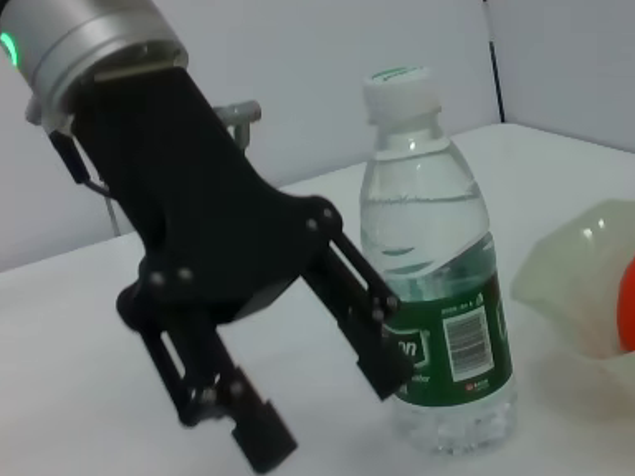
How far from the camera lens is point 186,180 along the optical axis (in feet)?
1.14

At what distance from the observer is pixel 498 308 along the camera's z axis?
0.45m

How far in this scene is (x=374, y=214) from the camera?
44.0 cm

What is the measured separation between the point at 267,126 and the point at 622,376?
1.862 ft

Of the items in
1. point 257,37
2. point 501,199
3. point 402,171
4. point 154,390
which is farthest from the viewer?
point 257,37

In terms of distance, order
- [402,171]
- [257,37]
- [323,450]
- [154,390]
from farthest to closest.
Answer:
[257,37] → [154,390] → [323,450] → [402,171]

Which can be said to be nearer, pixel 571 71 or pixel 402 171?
pixel 402 171

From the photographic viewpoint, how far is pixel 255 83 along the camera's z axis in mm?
925

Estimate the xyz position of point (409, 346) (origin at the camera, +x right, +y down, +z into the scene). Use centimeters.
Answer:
(4.1, 4.8, 44.7)

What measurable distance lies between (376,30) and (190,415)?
2.210 ft

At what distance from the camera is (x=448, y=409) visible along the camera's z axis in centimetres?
45.3

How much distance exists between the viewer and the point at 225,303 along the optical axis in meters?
0.34

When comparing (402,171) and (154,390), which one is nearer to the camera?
(402,171)

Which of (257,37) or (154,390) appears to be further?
(257,37)

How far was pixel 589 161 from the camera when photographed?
2.765ft

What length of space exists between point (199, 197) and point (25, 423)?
30.1cm

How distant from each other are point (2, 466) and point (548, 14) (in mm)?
595

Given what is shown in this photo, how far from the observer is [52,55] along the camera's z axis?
1.168 ft

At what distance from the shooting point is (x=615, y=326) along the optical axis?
520mm

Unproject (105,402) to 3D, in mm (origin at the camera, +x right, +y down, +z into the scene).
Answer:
(-122, 95, 598)

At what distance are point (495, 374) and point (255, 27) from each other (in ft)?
1.77

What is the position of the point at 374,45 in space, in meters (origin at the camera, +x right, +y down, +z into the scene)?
(0.054, -0.185, 0.954)
